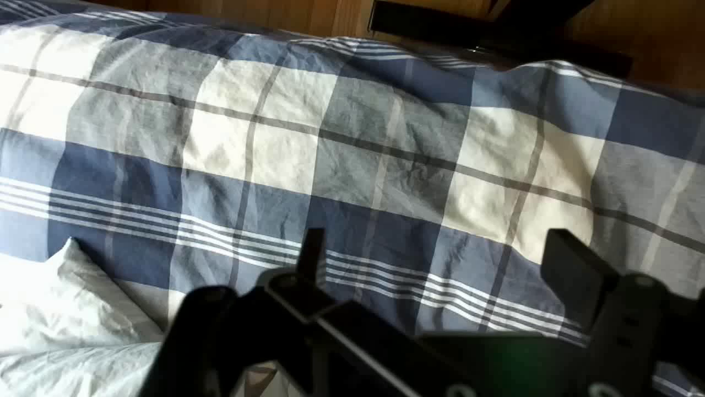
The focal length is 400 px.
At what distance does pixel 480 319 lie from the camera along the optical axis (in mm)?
467

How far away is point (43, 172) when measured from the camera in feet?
1.624

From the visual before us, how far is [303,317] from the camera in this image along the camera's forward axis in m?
0.098

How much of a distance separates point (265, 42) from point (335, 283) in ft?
1.047

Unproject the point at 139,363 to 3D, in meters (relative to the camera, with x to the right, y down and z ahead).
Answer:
(-0.214, 0.162, 0.401)

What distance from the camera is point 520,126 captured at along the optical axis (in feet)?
1.406

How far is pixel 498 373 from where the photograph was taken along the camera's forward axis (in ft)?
0.276

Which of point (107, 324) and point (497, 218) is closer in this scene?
point (497, 218)

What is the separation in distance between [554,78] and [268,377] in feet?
1.624

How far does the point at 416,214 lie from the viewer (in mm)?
463

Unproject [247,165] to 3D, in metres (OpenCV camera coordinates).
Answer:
(-0.128, -0.041, 0.480)

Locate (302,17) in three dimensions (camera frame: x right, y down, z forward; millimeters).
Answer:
(-158, -539, 1197)

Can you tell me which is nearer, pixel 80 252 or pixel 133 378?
pixel 133 378

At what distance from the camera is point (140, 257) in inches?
19.79

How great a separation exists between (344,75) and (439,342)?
1.382ft

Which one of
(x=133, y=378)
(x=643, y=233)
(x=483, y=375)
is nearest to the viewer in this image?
(x=483, y=375)

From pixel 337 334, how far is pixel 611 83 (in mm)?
468

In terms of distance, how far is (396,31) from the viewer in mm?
1093

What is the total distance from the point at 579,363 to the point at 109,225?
0.546m

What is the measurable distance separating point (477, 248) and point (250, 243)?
268 millimetres

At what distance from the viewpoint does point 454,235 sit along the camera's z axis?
0.461m

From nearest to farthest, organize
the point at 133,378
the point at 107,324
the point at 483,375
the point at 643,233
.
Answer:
1. the point at 483,375
2. the point at 133,378
3. the point at 643,233
4. the point at 107,324

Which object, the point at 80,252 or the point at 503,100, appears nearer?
the point at 503,100
